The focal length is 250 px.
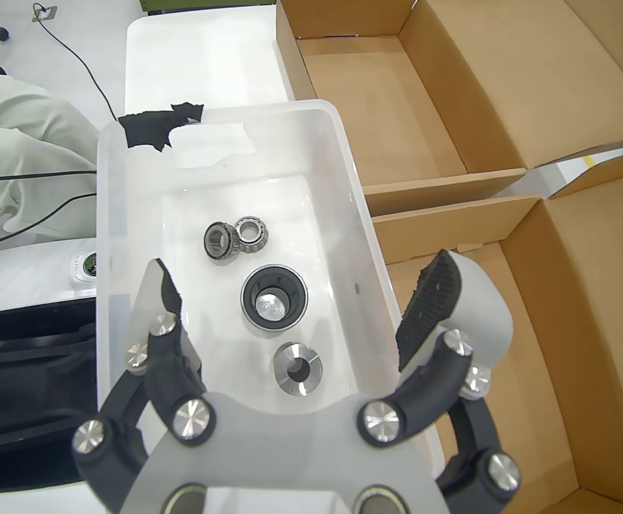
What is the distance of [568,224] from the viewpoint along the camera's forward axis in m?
0.239

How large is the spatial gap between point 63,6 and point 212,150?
188.9cm

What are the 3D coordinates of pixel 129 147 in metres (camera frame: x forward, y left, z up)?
(0.196, 0.153, 0.091)

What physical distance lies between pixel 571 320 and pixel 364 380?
0.699ft

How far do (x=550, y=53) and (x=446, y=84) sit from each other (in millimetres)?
131

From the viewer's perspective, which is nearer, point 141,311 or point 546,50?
point 141,311

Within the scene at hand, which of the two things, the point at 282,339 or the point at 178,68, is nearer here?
the point at 282,339

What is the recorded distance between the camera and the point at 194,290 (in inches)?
9.76

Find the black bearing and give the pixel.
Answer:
(274, 297)

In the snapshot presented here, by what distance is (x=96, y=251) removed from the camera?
0.511 ft

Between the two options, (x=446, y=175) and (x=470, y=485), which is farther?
(x=446, y=175)

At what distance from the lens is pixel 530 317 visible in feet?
0.926

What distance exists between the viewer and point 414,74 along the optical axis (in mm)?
364

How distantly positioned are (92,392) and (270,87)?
63.4cm

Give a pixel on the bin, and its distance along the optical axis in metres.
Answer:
(345, 153), 0.200 metres

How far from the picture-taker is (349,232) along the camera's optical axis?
8.48 inches

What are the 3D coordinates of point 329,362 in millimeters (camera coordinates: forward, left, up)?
(249, -17, -102)

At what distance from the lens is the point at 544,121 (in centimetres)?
27.0

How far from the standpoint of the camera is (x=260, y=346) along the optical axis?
245 millimetres
